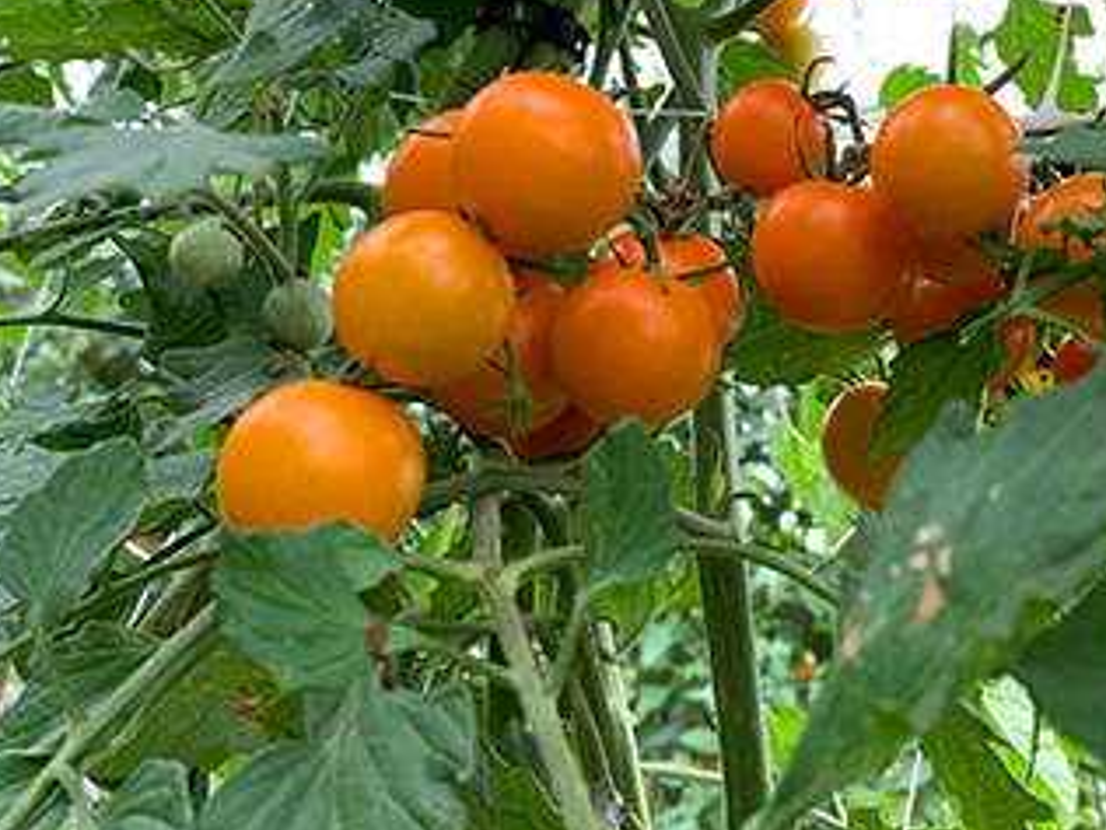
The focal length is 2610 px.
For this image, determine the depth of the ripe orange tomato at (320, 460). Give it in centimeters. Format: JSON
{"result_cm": 37.4}
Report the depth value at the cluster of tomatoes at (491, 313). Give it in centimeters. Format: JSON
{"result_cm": 40.1}
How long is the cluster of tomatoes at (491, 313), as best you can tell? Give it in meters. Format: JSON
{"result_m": 0.085}
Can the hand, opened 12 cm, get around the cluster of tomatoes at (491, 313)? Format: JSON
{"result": true}
